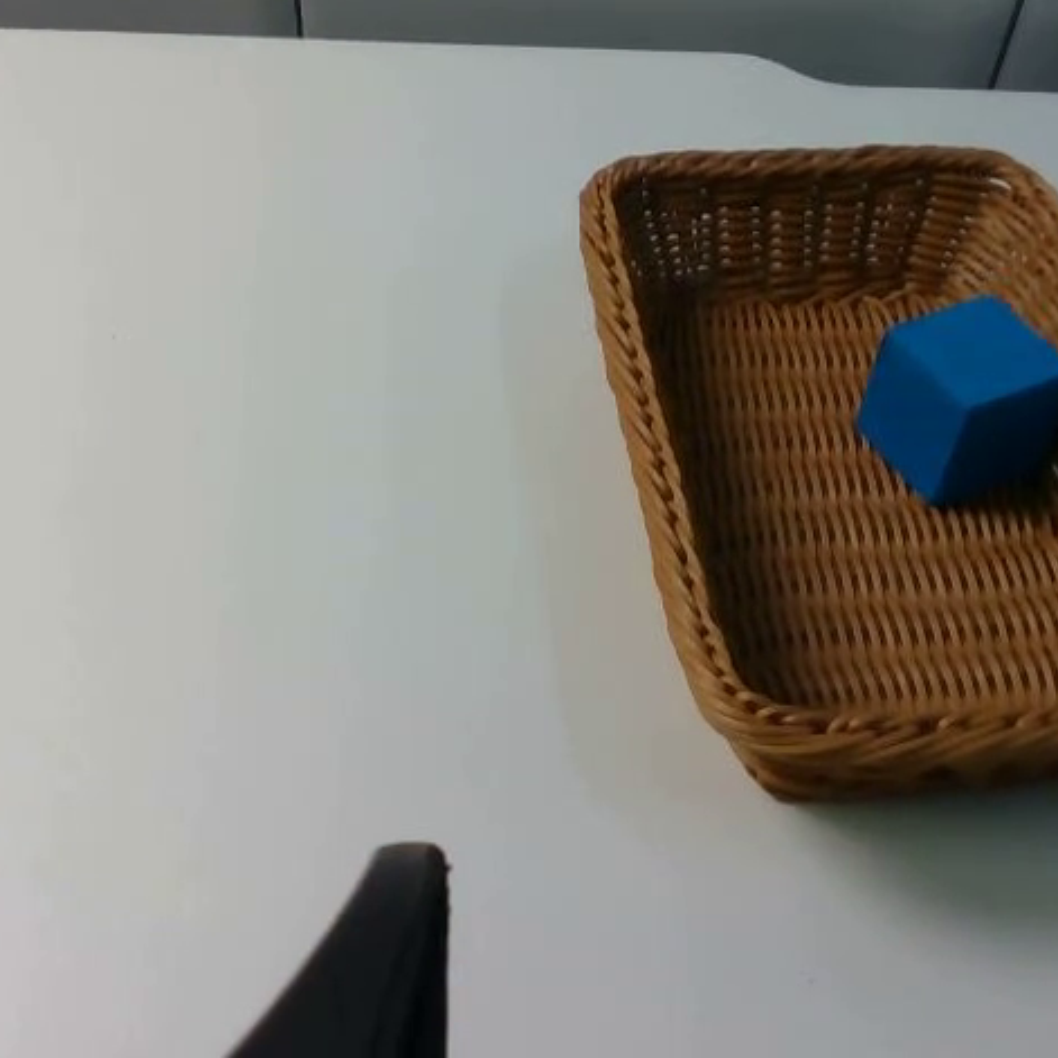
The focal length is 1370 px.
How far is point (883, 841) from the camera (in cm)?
44.7
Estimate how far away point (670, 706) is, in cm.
47.8
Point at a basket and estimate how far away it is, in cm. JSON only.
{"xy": [879, 643], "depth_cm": 49.3}
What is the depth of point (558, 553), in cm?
52.2
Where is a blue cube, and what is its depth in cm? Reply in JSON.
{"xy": [969, 389], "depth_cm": 49.5}
